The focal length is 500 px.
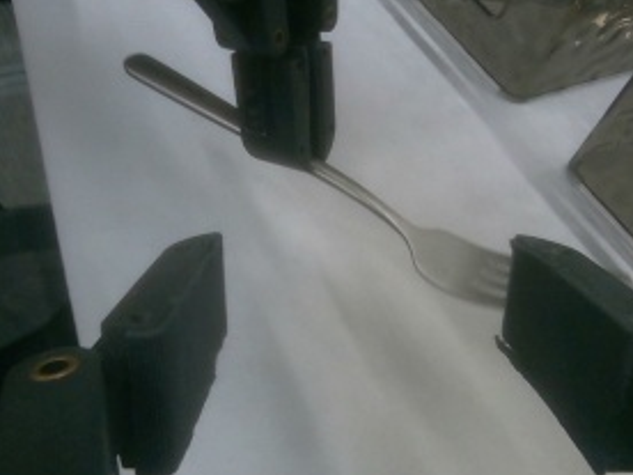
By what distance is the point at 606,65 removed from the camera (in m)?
0.29

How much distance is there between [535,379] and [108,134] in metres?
0.22

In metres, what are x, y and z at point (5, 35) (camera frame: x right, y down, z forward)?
(-0.787, -0.512, 1.256)

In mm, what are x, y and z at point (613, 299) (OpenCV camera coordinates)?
(45, 9, 75)

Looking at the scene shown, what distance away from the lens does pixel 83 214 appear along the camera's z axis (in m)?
0.21

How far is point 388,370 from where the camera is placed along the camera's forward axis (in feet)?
0.62

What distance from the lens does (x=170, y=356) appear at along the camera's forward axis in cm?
7.0

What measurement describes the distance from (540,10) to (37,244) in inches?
12.29

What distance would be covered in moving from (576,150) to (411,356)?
15.9cm

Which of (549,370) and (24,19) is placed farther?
(24,19)

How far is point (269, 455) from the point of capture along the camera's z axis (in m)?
0.17

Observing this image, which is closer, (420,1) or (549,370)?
(549,370)

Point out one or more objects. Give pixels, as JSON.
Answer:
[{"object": "fork", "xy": [443, 260]}]

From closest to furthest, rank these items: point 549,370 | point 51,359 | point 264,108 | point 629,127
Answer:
1. point 51,359
2. point 549,370
3. point 264,108
4. point 629,127

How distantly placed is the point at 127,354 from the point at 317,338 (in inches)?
5.21

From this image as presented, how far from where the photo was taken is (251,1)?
0.13 m

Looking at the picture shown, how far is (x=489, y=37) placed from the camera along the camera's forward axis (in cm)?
28.2

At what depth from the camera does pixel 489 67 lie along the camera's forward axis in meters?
0.29
